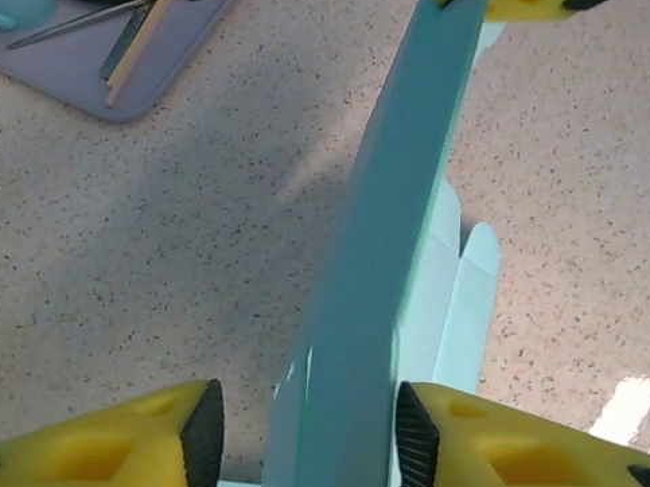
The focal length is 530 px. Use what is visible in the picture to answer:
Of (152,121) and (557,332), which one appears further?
(152,121)

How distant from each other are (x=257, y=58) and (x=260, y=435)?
1.024 ft

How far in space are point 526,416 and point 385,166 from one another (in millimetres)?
66

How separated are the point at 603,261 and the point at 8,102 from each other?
0.505m

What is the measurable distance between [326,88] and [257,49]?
7.6 centimetres

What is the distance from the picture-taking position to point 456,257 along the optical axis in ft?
1.233

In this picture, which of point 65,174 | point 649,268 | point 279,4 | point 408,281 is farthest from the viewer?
point 279,4

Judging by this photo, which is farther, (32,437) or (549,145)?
(549,145)

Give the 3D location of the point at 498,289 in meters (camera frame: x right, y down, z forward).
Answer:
(0.125, 0.033, 0.384)

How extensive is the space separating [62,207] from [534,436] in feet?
1.360

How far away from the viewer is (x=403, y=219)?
0.112 metres

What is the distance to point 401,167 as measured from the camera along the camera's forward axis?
0.121m

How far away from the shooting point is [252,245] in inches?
15.60

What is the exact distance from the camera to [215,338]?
1.220 ft

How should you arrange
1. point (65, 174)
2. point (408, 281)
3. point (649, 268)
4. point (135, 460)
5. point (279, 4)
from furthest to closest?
point (279, 4), point (65, 174), point (649, 268), point (408, 281), point (135, 460)

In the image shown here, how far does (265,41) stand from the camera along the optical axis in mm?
466

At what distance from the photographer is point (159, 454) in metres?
0.065

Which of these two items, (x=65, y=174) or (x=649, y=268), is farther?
(x=65, y=174)

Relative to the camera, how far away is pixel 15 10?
440 millimetres

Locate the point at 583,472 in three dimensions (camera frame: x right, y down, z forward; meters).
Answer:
(0.030, 0.027, 0.064)

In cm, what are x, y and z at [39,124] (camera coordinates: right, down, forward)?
(-24.6, -10.3, 43.5)

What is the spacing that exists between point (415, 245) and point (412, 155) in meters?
0.026

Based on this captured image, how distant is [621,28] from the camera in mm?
469
